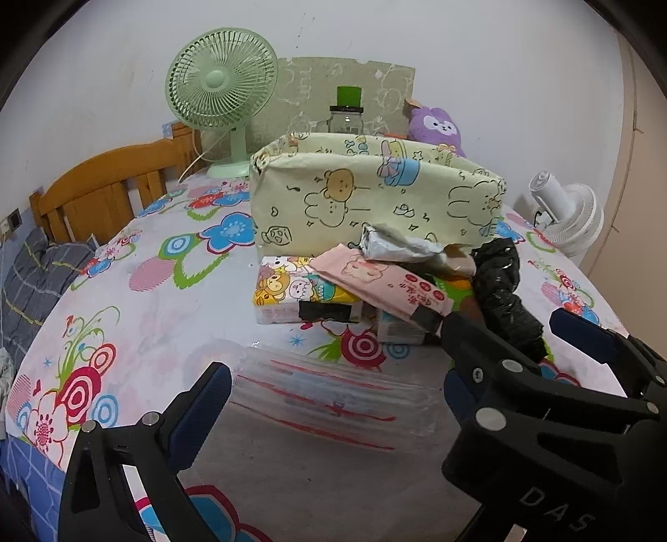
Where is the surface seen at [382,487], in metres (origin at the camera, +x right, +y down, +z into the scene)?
(0.021, 0.090, 0.091)

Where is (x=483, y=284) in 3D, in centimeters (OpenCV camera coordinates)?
(10.1, -0.5, 15.5)

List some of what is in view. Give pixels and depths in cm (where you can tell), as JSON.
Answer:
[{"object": "wooden headboard", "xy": [104, 191]}, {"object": "bedsheet", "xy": [138, 267], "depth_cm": 21.1}]

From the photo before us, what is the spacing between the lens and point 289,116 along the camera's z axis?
20.66 inches

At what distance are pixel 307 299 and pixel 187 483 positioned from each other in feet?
0.418

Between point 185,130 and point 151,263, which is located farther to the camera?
point 185,130

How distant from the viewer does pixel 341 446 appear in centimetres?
10.8

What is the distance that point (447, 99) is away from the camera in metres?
0.498

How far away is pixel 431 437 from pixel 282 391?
0.083 m

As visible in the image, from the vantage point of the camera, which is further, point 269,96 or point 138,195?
point 138,195

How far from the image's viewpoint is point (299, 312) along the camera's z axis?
162 millimetres

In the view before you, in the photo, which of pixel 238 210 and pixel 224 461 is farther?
pixel 238 210

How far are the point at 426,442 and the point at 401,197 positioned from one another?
0.499 feet

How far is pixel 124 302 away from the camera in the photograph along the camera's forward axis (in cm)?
17.3

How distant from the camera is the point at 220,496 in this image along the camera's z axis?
81 mm

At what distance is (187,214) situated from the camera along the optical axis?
30.4 centimetres

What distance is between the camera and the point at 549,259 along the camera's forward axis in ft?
0.867

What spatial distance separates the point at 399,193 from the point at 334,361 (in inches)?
4.63
